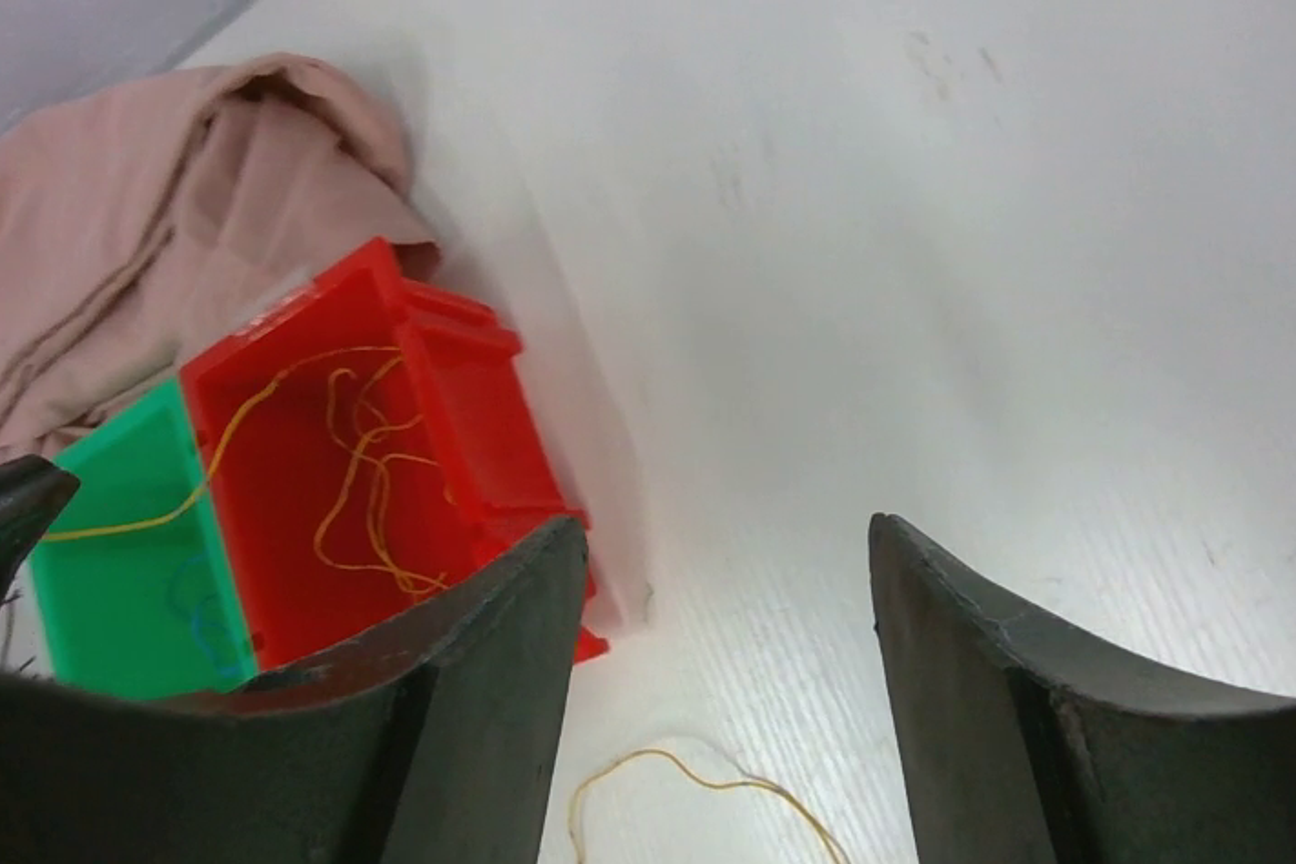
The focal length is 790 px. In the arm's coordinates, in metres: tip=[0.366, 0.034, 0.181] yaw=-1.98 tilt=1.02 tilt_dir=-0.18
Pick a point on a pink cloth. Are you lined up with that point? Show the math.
Pink cloth: pixel (174, 192)
Spot straight below the gripper: (880, 518)
Error right in the picture ≈ -0.316 m
Error up in the picture ≈ 0.153 m
Picture right, in the arm's axes = (cos(yaw), sin(yaw)) = (cos(-1.98), sin(-1.98)) = (-0.398, -0.917)
Picture up, in the arm's axes = (-sin(yaw), cos(yaw)) = (0.917, -0.398)
Move = error right · picture right + error up · picture up = -0.316 · (-0.398, -0.917) + 0.153 · (0.917, -0.398) = (0.266, 0.229) m
New position = tip + move = (0.366, 0.034) + (0.266, 0.229) = (0.632, 0.263) m
Distance to move = √(0.266² + 0.229²) = 0.351 m
Lined up (within 0.02 m)? 0.351 ≥ 0.02, so no
